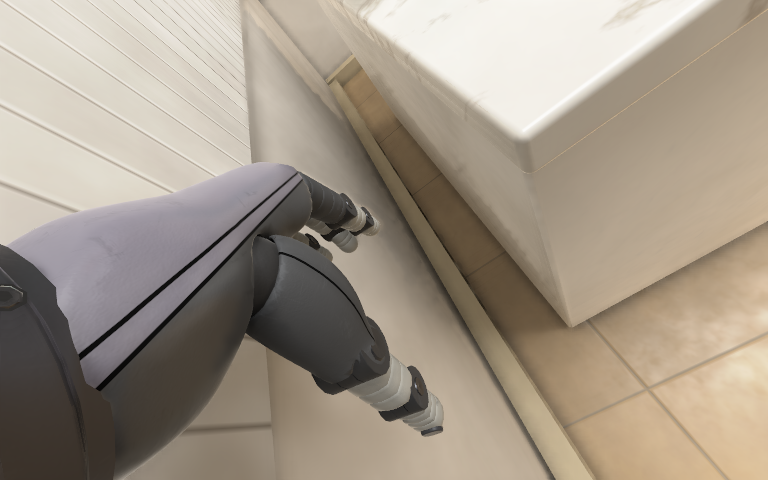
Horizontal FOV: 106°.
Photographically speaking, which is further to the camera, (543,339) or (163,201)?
(543,339)

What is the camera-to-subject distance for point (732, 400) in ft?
2.06

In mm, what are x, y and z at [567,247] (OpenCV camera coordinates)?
(269, 11, 427)

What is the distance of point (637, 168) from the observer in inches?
13.23

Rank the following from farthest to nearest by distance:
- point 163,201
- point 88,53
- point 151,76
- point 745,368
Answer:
1. point 745,368
2. point 151,76
3. point 88,53
4. point 163,201

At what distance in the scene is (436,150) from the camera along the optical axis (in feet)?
2.90

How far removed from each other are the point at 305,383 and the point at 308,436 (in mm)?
38

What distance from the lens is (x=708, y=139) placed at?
34.3 centimetres

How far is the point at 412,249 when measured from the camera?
994mm

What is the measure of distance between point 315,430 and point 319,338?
0.18 metres

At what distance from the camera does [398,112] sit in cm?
127.7

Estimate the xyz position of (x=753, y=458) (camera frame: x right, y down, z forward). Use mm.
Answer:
(742, 438, 584)

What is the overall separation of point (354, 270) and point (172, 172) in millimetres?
291

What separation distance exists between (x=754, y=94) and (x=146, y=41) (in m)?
0.64

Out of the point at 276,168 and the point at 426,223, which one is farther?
the point at 426,223

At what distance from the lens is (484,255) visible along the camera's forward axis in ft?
3.50

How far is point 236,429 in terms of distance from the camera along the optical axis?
142 millimetres

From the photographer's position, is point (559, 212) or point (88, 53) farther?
point (559, 212)

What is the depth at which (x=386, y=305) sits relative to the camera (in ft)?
1.60

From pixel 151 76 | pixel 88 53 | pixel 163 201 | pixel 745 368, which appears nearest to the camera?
pixel 163 201

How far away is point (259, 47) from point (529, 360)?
4.209 ft

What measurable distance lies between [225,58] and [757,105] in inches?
28.07

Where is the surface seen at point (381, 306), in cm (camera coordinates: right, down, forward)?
(-0.4, 10.7, 46.7)
